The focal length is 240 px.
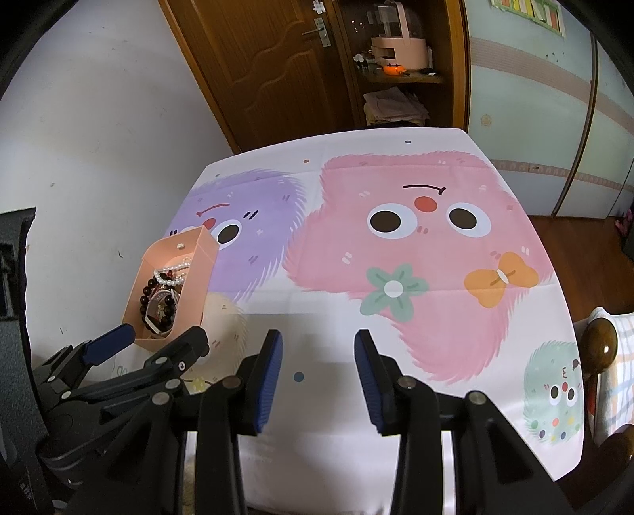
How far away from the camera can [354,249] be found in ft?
0.958

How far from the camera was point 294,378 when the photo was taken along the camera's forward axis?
22.1 cm

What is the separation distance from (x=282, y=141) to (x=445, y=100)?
108.2cm

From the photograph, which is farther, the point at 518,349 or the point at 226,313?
the point at 226,313

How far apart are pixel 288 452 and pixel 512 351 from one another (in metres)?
0.240

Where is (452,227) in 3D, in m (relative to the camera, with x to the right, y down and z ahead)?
(0.175, -0.059, 0.277)

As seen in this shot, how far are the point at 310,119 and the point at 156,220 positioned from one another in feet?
3.460

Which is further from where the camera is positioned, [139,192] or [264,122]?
[264,122]

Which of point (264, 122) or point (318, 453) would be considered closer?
point (318, 453)

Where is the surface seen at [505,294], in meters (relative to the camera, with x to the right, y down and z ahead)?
(0.209, 0.024, 0.209)

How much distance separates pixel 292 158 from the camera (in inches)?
18.03

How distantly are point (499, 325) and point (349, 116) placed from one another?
1.449 meters

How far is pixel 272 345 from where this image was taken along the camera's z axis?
0.332ft

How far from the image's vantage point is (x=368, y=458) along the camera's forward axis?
6.35 inches

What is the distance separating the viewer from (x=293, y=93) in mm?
1124

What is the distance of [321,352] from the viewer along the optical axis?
0.755 feet

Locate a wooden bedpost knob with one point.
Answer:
[602,349]

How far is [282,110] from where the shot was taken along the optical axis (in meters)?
1.225
